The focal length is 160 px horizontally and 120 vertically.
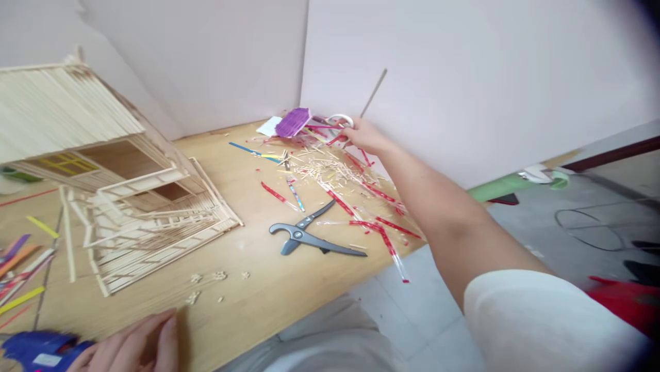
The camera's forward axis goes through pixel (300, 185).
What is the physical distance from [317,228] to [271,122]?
0.482 meters

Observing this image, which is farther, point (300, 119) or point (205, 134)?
point (205, 134)

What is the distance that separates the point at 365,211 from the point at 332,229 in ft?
0.321

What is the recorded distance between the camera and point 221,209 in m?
0.355

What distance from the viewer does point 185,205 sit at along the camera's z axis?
14.19 inches

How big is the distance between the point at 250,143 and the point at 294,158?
6.30 inches

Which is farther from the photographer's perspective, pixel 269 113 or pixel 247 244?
pixel 269 113

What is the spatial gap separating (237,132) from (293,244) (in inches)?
18.72

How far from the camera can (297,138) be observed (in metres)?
0.519

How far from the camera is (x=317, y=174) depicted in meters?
0.434

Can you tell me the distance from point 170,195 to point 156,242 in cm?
14.9

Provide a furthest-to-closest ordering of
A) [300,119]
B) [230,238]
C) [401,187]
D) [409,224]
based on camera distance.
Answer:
[300,119] > [409,224] > [230,238] > [401,187]

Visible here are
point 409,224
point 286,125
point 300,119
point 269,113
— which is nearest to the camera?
point 409,224

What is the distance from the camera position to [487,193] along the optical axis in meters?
0.301

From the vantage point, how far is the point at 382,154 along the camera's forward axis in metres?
0.306

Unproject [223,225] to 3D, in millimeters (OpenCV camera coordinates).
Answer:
(-157, 109, 328)

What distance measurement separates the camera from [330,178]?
0.428 metres

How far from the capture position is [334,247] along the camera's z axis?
30.8 cm

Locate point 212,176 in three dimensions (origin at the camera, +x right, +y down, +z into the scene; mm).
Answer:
(-230, -30, 417)

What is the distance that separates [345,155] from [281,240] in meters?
0.354

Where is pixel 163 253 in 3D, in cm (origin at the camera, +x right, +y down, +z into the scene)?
(-25.5, 16.6, 29.8)

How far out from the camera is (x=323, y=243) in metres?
0.310

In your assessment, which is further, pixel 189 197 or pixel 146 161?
pixel 189 197
